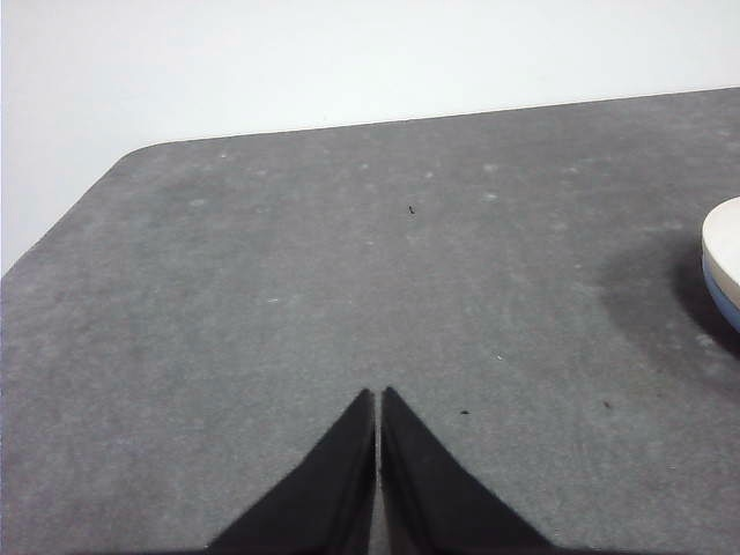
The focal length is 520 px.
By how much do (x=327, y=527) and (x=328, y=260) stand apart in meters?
0.348

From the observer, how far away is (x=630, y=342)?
308mm

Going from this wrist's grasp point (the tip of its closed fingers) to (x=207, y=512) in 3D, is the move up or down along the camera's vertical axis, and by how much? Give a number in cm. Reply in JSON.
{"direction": "down", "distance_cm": 7.5}

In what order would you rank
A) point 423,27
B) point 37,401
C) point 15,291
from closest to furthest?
point 37,401, point 15,291, point 423,27

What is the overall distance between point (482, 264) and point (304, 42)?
0.407 meters

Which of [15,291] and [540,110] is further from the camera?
[540,110]

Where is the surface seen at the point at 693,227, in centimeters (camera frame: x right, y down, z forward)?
(24.6, -4.0, 41.3)

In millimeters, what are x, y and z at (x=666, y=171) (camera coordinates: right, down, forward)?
(274, -101, 502)

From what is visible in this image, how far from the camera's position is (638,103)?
26.94 inches

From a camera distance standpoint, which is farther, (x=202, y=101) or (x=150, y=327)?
(x=202, y=101)

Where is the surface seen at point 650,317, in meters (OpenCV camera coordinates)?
(0.168, 0.024, 0.326)

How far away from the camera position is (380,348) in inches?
12.61

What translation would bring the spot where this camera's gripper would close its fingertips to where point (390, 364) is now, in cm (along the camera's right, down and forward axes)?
(0.6, 2.1, 18.4)

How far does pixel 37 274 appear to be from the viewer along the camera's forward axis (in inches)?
16.93

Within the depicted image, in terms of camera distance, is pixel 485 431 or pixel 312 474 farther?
pixel 485 431

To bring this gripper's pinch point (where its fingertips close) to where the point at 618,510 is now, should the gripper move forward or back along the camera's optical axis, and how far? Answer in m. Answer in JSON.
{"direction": "forward", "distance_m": 0.099}

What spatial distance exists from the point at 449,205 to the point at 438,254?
89 millimetres

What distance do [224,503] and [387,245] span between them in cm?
24.0

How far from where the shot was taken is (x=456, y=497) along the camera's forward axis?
7.7 centimetres

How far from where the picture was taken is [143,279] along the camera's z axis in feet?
1.348

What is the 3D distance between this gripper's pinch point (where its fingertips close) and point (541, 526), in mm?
138

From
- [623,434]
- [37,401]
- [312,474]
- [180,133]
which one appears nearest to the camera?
[312,474]

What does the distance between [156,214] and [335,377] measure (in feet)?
1.008

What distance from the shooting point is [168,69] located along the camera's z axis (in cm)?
64.5

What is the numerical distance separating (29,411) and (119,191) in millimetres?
334

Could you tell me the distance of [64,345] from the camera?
1.141ft

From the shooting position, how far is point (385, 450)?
0.350ft
